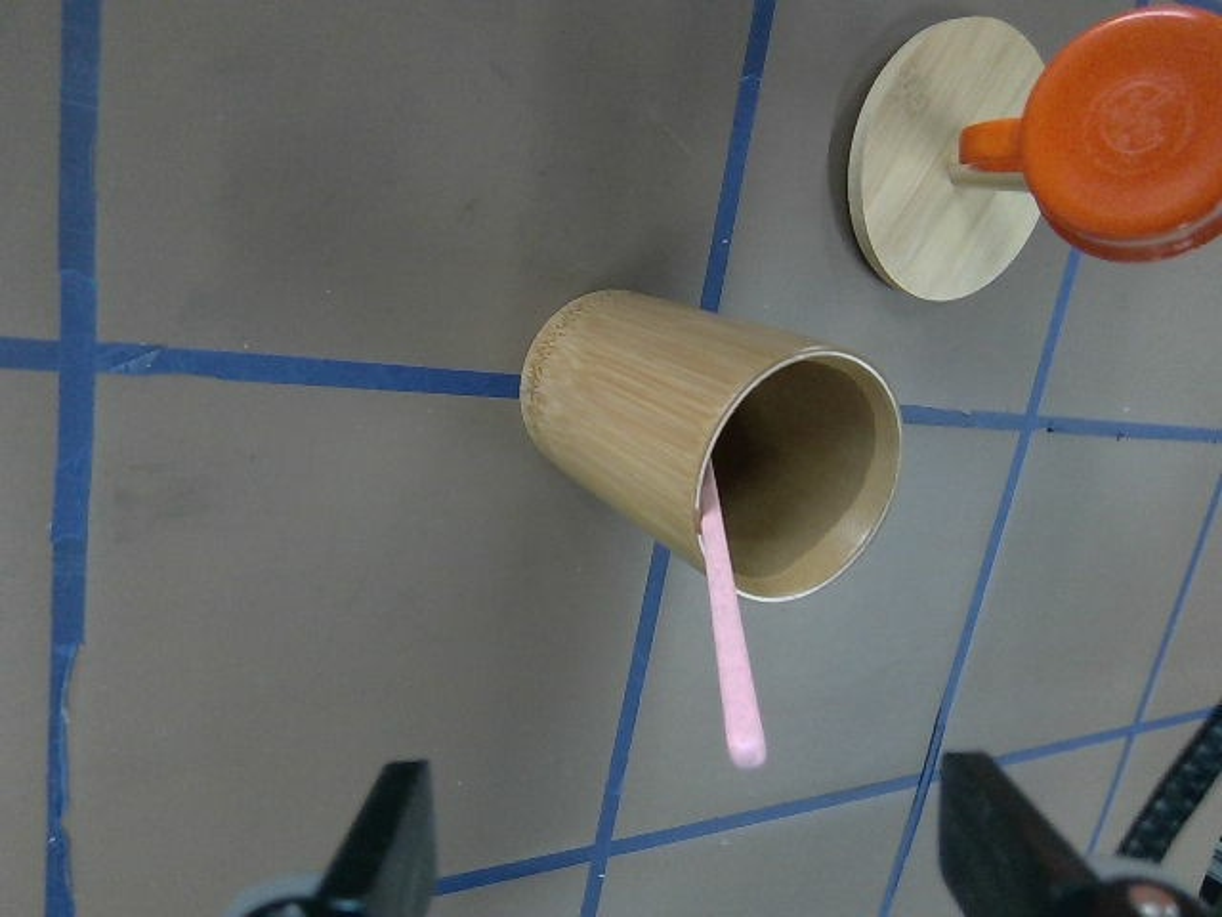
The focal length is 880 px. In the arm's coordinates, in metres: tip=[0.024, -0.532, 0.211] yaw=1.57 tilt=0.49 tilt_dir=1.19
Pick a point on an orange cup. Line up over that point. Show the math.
Orange cup: at (1114, 144)
Spot straight below the gripper: (401, 480)
Error right in the picture ≈ 0.188 m
Error up in the picture ≈ 0.118 m
Picture right, in the arm's axes = (cos(yaw), sin(yaw)) = (cos(1.57), sin(1.57)) = (0.001, 1.000)
Picture up, in the arm's axes = (-sin(yaw), cos(yaw)) = (-1.000, 0.001)
Move = error right · picture right + error up · picture up = 0.188 · (0.001, 1.000) + 0.118 · (-1.000, 0.001) = (-0.118, 0.188) m
Goal = tip + move = (0.024, -0.532) + (-0.118, 0.188) = (-0.094, -0.344) m
Distance to move = √((-0.118)² + 0.188²) = 0.222 m
Lined up to begin with (within 0.02 m)? 0.222 ≥ 0.02, so no
